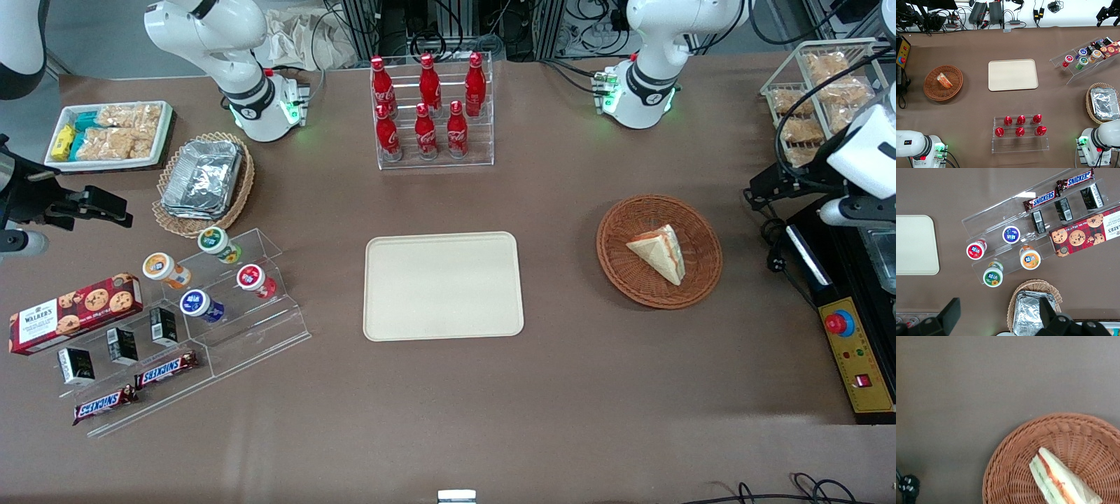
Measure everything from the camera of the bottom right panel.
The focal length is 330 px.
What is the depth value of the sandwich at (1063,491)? 0.520 m
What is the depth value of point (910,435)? 0.645 m
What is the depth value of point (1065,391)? 0.583 m
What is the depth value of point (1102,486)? 0.576 m
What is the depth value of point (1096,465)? 0.576 m
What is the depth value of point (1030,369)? 0.592 m
